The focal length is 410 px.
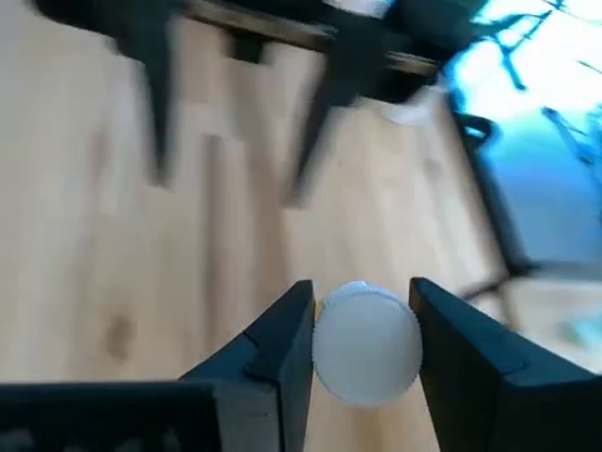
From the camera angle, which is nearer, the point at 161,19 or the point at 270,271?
the point at 161,19

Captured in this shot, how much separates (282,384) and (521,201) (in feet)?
8.344

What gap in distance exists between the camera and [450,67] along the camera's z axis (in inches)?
7.77

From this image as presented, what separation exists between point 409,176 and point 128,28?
44.6cm

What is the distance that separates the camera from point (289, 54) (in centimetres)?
57.6

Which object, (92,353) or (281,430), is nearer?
(281,430)

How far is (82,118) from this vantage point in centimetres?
39.9

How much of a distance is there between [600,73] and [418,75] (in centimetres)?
417.9

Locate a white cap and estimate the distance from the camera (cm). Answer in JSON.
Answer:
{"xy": [366, 342], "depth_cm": 8.8}

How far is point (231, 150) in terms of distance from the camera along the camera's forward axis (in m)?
0.455

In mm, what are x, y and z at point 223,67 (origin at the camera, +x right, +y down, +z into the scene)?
(-95, -197, 510)

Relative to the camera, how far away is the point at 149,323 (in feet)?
1.105

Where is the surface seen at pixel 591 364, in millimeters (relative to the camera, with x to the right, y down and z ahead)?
(236, 113, 313)

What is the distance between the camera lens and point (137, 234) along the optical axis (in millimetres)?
367

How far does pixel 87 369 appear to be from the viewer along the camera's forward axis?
30.5 centimetres

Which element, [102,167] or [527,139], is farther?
[527,139]

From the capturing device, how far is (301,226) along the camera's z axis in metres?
0.445

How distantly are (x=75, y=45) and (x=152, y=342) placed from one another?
0.320 metres
